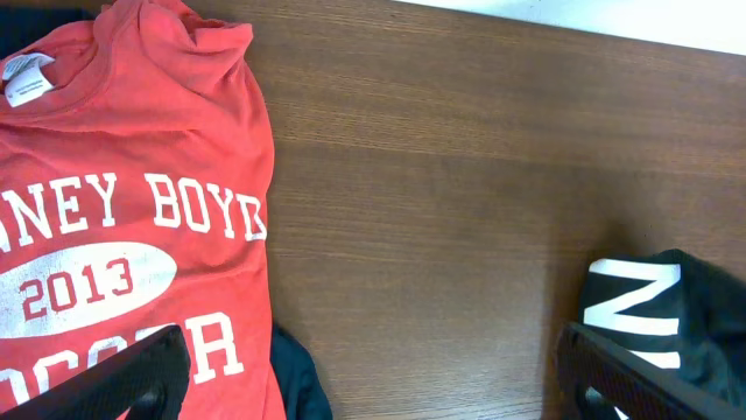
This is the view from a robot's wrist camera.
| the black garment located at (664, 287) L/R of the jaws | right |
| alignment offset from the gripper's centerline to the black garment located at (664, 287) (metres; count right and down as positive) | 0.26, 0.14 |
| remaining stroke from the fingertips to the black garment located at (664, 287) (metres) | 0.20 |
